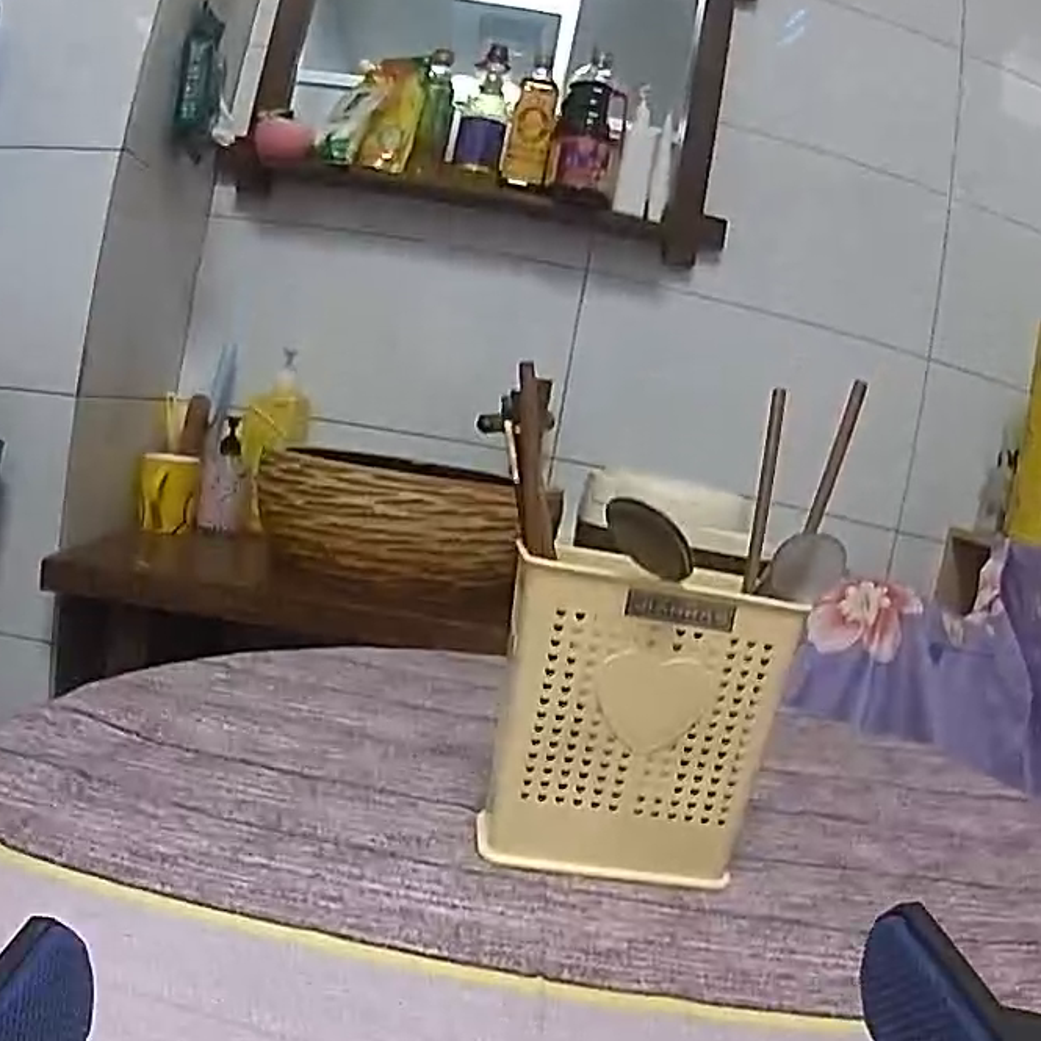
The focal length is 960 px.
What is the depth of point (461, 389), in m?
1.41
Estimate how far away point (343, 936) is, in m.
0.38
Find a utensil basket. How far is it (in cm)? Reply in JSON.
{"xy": [644, 692], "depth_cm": 44.5}
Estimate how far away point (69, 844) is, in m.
0.40
